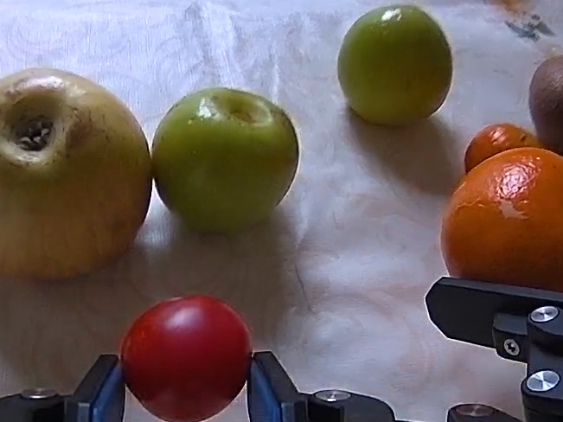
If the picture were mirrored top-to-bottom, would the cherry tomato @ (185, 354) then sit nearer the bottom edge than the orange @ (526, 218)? no
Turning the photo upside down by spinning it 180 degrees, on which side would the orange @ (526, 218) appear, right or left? left
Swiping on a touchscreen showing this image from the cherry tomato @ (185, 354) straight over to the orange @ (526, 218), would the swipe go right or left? right
